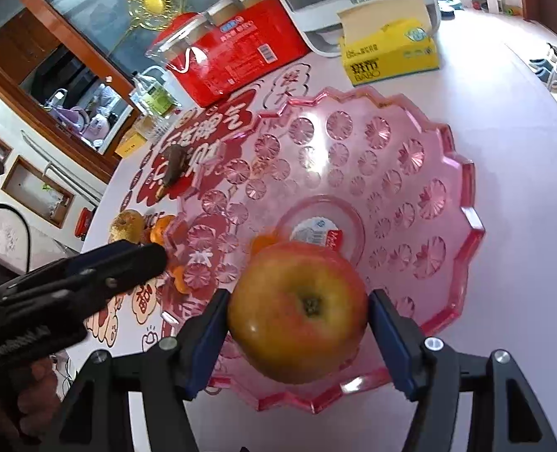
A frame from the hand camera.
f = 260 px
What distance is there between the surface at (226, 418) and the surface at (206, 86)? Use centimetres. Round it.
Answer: 59 cm
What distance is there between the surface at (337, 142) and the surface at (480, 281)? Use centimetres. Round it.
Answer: 18 cm
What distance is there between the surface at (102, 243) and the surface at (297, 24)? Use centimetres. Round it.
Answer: 67 cm
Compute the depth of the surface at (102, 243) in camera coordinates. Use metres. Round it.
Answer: 0.56 m
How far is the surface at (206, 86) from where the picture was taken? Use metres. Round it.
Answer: 0.49 m
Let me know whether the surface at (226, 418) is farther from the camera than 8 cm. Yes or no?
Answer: yes
